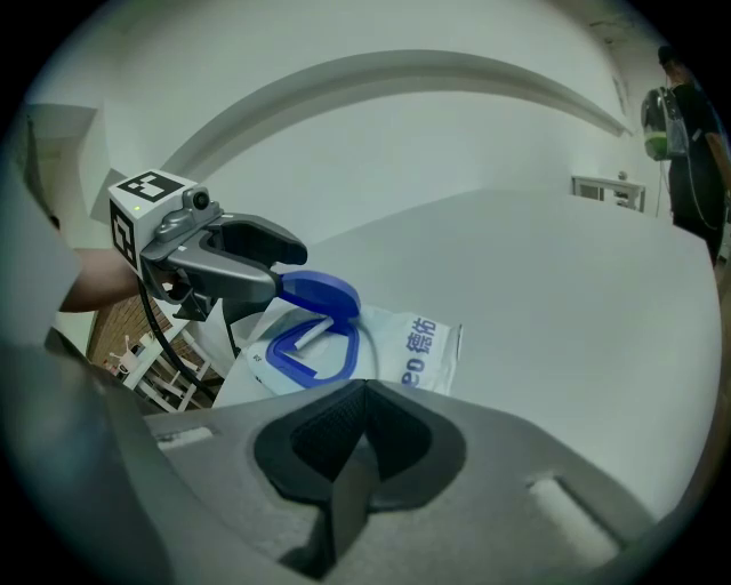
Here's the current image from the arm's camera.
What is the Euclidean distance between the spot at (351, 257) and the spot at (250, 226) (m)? Around 0.278 m.
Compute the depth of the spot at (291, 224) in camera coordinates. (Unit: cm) Around 74.7 cm.
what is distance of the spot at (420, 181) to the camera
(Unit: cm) Around 72.8 cm.
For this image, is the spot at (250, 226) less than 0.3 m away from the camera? Yes.
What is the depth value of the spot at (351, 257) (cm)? Around 42.0 cm.
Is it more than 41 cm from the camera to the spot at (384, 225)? Yes.
